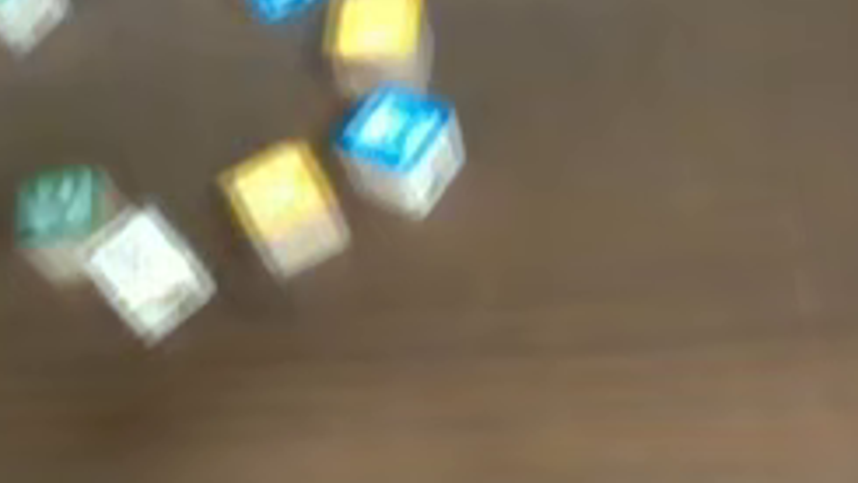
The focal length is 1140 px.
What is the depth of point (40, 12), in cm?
52.2
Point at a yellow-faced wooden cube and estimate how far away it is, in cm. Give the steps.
Pixel: (379, 19)
Endpoints: (327, 46), (424, 31)
Apparent size = √((424 - 327)² + (46 - 31)²) = 98 px
True size ≈ 3.7 cm
Depth = focal length · true size / apparent size = 1140 · 3.7 / 98 = 43.0 cm
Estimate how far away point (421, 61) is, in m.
0.449
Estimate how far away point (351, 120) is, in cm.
44.6
